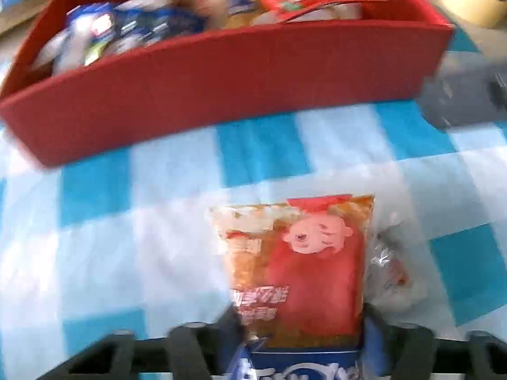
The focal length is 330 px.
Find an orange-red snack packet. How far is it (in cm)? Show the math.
Position in the image: (293, 256)
Opposite edges: (292, 199), (296, 347)
Span in the image = √((296 - 292)² + (347 - 199)²) = 148 px
True span ≈ 5.7 cm
Depth = focal length · true span / span in the image = 330 · 5.7 / 148 = 12.7 cm
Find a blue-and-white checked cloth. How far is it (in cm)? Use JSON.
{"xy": [72, 254], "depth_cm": 14.6}
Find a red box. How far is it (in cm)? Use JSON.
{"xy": [201, 79], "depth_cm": 15.9}
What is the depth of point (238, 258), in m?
0.125
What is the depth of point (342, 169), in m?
0.184
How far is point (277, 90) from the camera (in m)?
0.180
